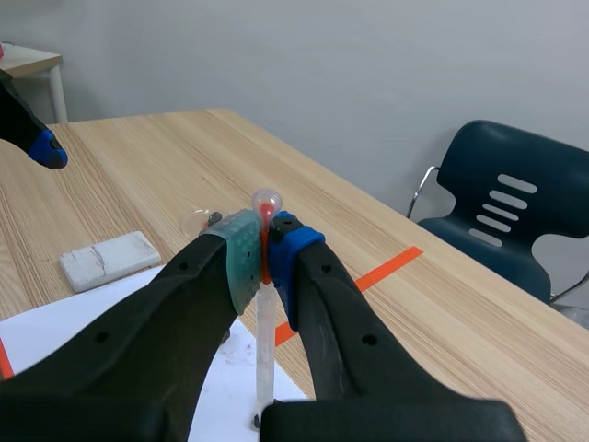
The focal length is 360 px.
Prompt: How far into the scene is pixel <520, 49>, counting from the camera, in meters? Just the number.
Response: 1.01

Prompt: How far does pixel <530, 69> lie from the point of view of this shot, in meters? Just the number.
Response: 1.03

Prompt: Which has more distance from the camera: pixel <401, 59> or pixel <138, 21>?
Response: pixel <138, 21>

